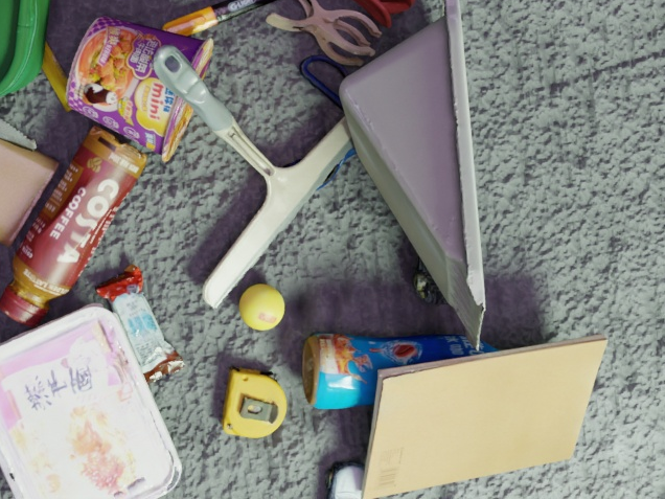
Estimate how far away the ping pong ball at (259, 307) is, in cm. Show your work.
Opposite edges: (238, 306), (285, 306)
Physical size ≈ 4.2 cm
Size in pixels = 285 - 238 = 47 px
Focal length ≈ 960 px
Depth = focal length × physical size / size in pixels = 960 × 4.2 / 47 = 85.8 cm
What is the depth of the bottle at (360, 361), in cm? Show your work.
Opposite edges: (303, 349), (496, 350)
Physical size ≈ 17.1 cm
Size in pixels = √((496 - 303)² + (350 - 349)²) = 193 px
Depth = focal length × physical size / size in pixels = 960 × 17.1 / 193 = 85.1 cm
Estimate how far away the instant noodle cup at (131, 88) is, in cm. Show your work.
Opposite edges: (69, 71), (192, 112)
Physical size ≈ 11.0 cm
Size in pixels = √((192 - 69)² + (112 - 71)²) = 130 px
Depth = focal length × physical size / size in pixels = 960 × 11.0 / 130 = 81.2 cm
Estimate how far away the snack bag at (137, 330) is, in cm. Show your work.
Opposite edges: (116, 276), (171, 374)
Physical size ≈ 9.9 cm
Size in pixels = √((171 - 116)² + (374 - 276)²) = 112 px
Depth = focal length × physical size / size in pixels = 960 × 9.9 / 112 = 84.9 cm
